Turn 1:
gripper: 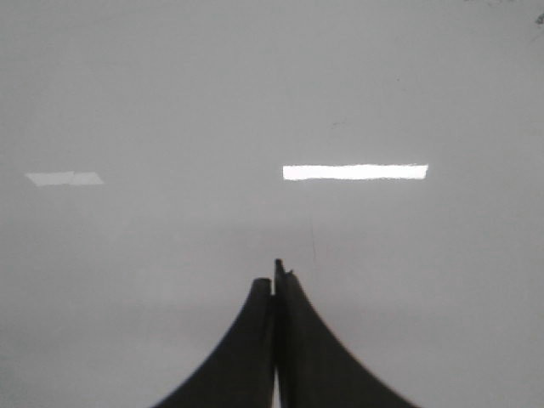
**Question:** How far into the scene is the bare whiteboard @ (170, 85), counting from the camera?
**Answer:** 0.329 m

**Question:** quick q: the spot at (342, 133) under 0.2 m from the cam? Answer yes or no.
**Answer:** no

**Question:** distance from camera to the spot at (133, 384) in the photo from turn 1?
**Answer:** 0.313 m

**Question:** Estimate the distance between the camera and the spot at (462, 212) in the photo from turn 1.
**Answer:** 0.292 m

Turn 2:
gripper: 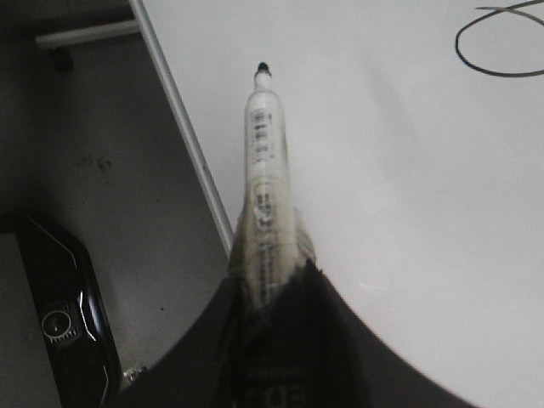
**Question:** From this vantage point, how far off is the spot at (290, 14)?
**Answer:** 0.322 m

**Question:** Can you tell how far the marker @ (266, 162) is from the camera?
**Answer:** 0.139 m

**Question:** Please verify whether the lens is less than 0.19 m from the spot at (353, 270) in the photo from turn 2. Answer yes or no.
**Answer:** no

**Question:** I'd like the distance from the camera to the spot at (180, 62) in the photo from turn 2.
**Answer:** 0.377 m

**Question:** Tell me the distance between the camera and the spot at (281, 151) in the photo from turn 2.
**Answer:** 0.144 m

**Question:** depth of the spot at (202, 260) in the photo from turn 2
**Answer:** 1.061 m

